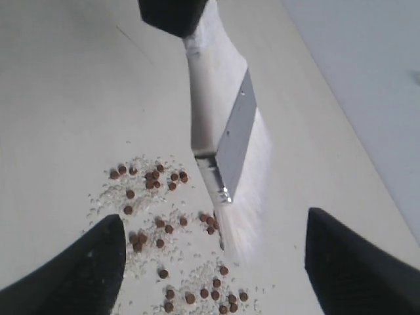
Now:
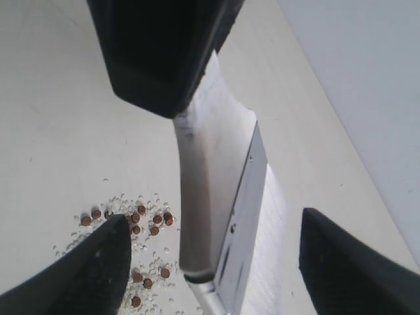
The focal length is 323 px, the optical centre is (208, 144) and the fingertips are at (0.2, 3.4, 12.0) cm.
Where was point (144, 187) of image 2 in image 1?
[161, 150]
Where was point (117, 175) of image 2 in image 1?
[138, 139]
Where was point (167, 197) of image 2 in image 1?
[181, 158]
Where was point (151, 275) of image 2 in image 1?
[171, 223]
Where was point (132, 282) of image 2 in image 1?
[156, 227]
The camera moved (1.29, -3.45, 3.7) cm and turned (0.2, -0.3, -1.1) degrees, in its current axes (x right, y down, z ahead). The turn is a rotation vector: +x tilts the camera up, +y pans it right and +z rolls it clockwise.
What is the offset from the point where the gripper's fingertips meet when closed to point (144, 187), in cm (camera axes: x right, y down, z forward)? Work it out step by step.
In image 1: (161, 150)
Lens distortion: small
With the camera's turn undone = (161, 150) rotated by (-0.2, 0.3, 1.1) degrees = (163, 150)
Shift in y = 150 - 187 = -37 px
Pixels from centre = 150 - 144 = 6 px
Depth = (focal length * move down - pixels from centre * move ahead) / shift = (323 * (-3.45) - 6 * 3.7) / (-37) = (-1114.35 - 22.2) / (-37) = -1136.55 / (-37) = 30.7 cm
Right of the camera = (x - centre x) * depth / focal length = (144 - 208) * 30.7 / 323 = -6.1 cm
Down from the camera = (y - centre y) * depth / focal length = (187 - 144) * 30.7 / 323 = 4.1 cm
From the fingertips = (right, down, depth) - fingertips = (-6.1, 4.1, 30.7) - (0.2, 3.4, 12.0) = (-6.3, 0.7, 18.7) cm
Between the fingers? no
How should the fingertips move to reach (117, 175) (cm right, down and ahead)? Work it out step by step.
In image 1: (138, 139)
Lens distortion: small
With the camera's turn undone = (138, 139) rotated by (-0.2, 0.3, 1.1) degrees = (140, 139)
Shift in y = 139 - 175 = -36 px
Pixels from centre = 139 - 144 = -5 px
Depth = (focal length * move down - pixels from centre * move ahead) / shift = (323 * (-3.45) - (-5) * 3.7) / (-36) = (-1114.35 - (-18.5)) / (-36) = -1095.85 / (-36) = 30.4 cm
Right of the camera = (x - centre x) * depth / focal length = (117 - 208) * 30.4 / 323 = -8.6 cm
Down from the camera = (y - centre y) * depth / focal length = (175 - 144) * 30.4 / 323 = 2.9 cm
From the fingertips = (right, down, depth) - fingertips = (-8.6, 2.9, 30.4) - (0.2, 3.4, 12.0) = (-8.8, -0.5, 18.4) cm
Between the fingers? no
